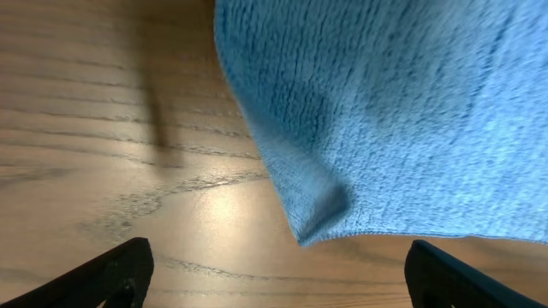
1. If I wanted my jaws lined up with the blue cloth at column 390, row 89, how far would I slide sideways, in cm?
Maybe 5.2 centimetres right.
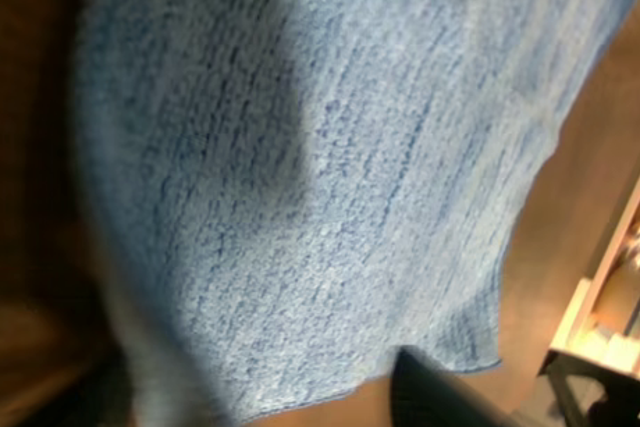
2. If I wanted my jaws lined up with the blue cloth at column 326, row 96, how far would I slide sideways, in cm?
Maybe 2.0 centimetres right.
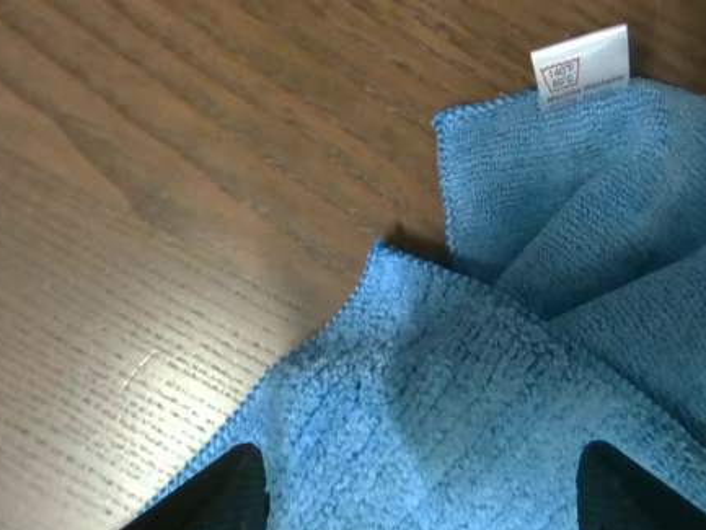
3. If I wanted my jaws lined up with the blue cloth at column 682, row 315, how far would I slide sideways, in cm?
Maybe 6.7 centimetres right.
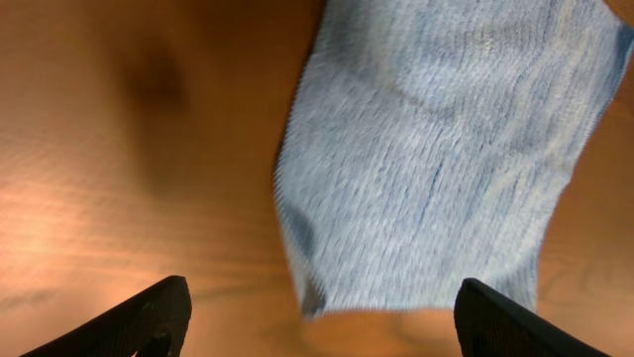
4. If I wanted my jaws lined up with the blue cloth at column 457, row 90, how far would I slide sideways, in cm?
Maybe 9.9 centimetres right.
